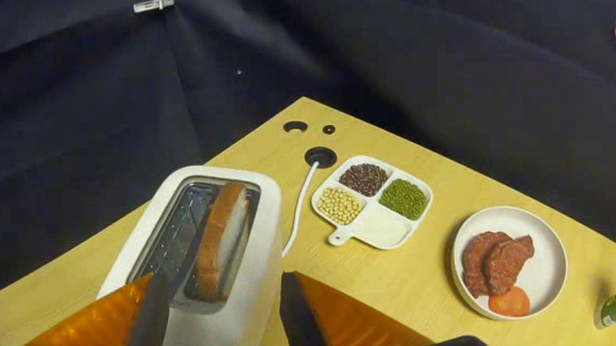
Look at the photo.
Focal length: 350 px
From where this photo was taken, how far away is pixel <45, 193>?
(A) 69.6 cm (B) 130.3 cm (C) 37.2 cm
A
I'm trying to tell which is farther from the camera, the counter located at <441, 301> or pixel <27, 131>.
(A) the counter located at <441, 301> (B) pixel <27, 131>
B
distance from camera to pixel <251, 200>?
(A) 58.3 cm (B) 32.3 cm
B
From where this photo was taken, how far away is pixel <306, 3>?
(A) 91.2 cm (B) 63.7 cm
B
